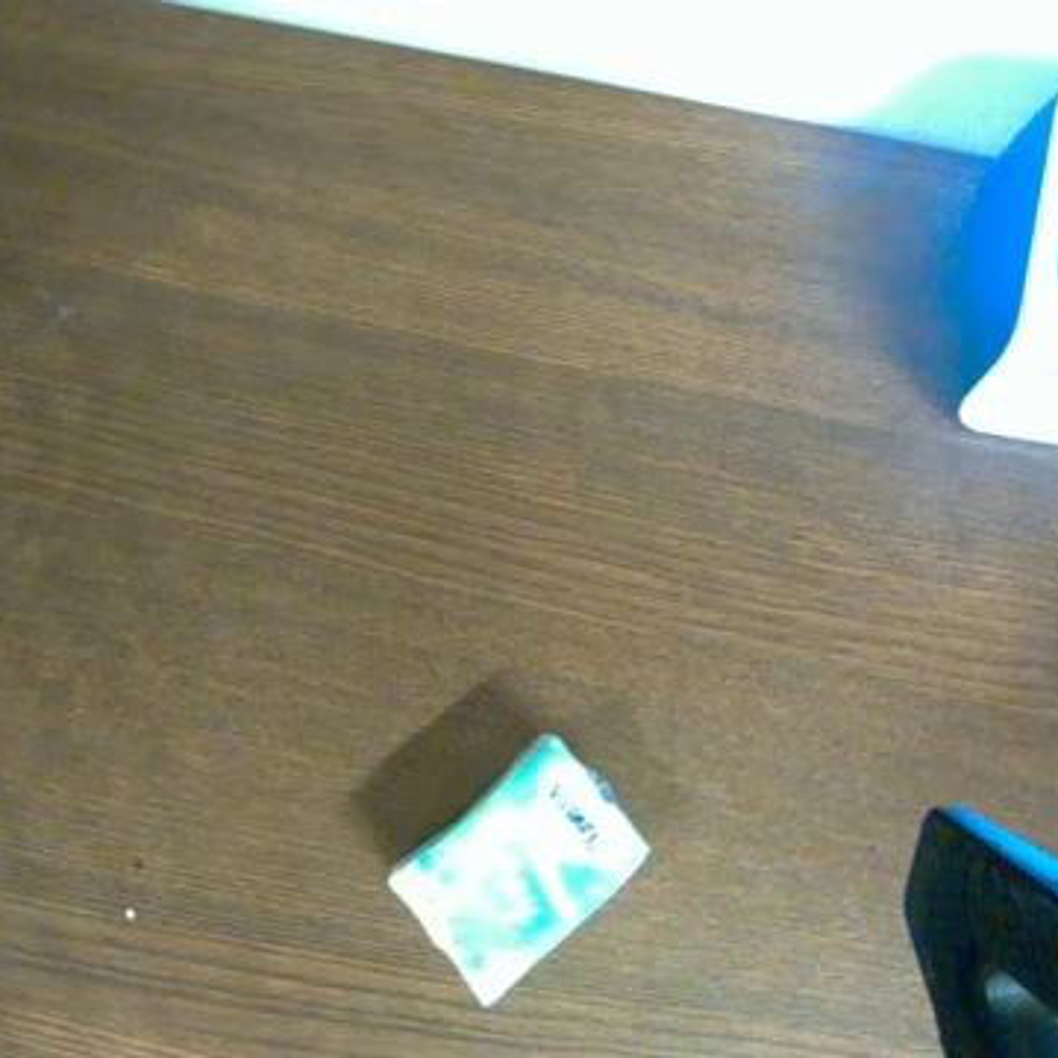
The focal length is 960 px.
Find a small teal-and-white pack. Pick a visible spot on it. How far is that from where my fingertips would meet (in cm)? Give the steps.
Where the fingertips would meet: pixel (436, 868), depth ≈ 9.5 cm
Small teal-and-white pack: pixel (533, 862), depth ≈ 31.8 cm
Forward = object depth − fingertip depth = 31.8 − 9.5 = 22.3 cm
Right of the fingertips ≈ 3.0 cm
Down from the fingertips ≈ 7.7 cm
Distance = √(forward² + right² + down²) = √(22.3² + 3.0² + 7.7²) = 23.8 cm
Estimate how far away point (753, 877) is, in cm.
34.8
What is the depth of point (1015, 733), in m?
0.37
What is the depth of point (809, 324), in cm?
41.6
